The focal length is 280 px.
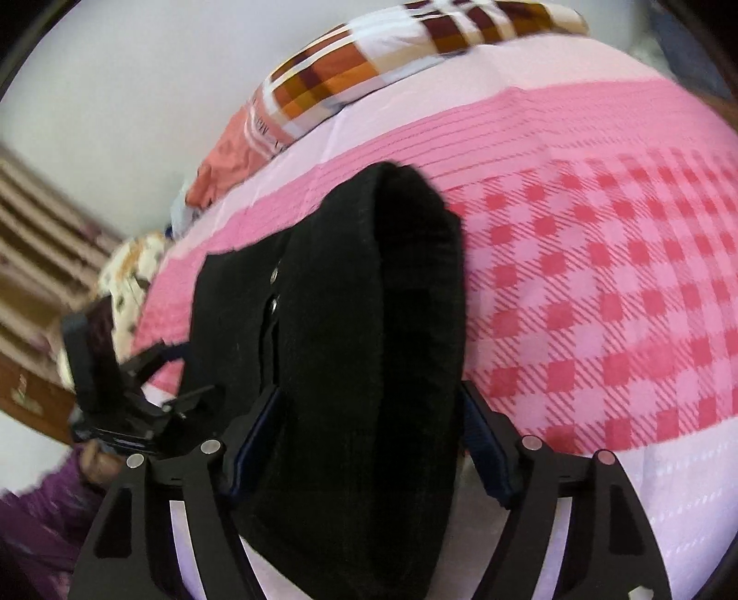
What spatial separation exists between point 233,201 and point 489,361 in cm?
53.6

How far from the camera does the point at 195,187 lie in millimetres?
550

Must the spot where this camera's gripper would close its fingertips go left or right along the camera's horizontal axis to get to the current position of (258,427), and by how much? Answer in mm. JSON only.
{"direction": "left", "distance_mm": 36}

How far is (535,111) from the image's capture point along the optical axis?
0.159 m

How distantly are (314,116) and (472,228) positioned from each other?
16.03 inches

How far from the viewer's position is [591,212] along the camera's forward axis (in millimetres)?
110

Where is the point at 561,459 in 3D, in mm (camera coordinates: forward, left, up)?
(63, -58, -44)

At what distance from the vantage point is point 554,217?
4.84 inches

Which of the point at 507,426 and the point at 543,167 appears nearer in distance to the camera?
the point at 507,426

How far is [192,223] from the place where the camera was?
0.625m

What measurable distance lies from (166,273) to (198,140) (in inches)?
14.75

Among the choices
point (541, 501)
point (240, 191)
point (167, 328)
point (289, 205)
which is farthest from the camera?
point (240, 191)

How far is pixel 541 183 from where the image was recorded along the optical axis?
0.444ft

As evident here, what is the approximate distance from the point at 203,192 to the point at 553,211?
0.713 meters

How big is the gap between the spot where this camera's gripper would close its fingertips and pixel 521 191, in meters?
0.144

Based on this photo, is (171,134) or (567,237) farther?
(171,134)

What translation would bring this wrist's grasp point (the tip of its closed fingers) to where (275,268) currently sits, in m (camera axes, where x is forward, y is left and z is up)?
(0.033, 0.056, 0.064)

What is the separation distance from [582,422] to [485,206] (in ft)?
0.425

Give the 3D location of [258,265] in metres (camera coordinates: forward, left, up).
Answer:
(0.178, 0.072, 0.033)

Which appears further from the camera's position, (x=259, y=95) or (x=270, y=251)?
(x=259, y=95)

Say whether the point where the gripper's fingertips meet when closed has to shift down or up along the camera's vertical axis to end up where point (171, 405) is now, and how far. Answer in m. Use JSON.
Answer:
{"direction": "down", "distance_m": 0.029}

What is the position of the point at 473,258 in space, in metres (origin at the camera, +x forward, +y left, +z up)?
(0.143, -0.057, 0.030)

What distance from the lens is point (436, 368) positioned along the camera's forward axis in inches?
4.02

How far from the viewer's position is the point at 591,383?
0.281 feet

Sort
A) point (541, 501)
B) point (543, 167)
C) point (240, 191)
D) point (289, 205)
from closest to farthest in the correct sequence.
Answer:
1. point (541, 501)
2. point (543, 167)
3. point (289, 205)
4. point (240, 191)

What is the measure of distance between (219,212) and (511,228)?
556mm

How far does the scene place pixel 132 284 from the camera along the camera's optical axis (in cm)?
62.1
